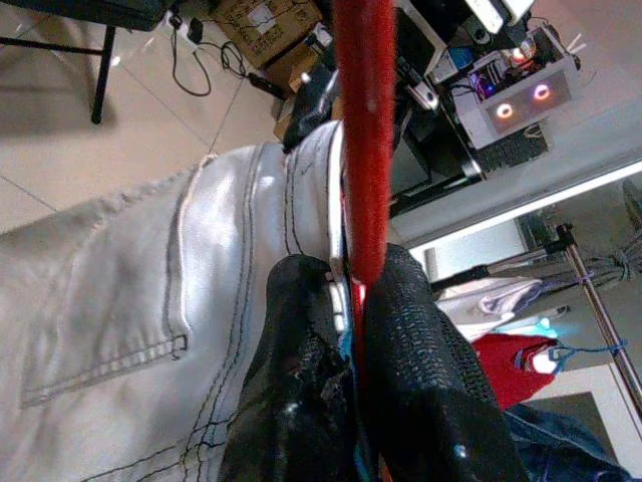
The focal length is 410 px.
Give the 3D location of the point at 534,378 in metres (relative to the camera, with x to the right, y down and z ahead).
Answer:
(0.381, 0.259, 0.729)

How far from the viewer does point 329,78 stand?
180mm

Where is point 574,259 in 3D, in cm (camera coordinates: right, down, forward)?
(51.3, 5.1, 82.4)

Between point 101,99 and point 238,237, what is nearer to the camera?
point 238,237

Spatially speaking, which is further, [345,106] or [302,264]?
[302,264]

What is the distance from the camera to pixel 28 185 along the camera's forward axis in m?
0.86

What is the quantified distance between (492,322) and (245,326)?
2.496 feet

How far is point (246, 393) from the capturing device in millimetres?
63

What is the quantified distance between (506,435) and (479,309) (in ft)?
2.71

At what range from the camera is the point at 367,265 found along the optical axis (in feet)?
0.23

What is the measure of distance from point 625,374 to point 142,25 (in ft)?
3.72

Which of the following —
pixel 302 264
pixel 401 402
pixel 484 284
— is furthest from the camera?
pixel 484 284

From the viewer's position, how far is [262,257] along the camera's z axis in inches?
4.77

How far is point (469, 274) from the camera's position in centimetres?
85.8

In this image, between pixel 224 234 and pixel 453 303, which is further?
pixel 453 303

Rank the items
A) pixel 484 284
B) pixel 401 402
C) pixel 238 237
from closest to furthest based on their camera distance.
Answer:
1. pixel 401 402
2. pixel 238 237
3. pixel 484 284

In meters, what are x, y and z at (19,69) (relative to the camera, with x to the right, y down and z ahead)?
(-0.689, -0.373, 0.919)

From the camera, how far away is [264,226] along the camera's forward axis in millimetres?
128

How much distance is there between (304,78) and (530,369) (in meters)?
0.74

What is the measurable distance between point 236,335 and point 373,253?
6.2cm

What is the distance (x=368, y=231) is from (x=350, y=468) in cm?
3.5

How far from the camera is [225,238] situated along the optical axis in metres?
0.14

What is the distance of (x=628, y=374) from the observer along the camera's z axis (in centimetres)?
70.0
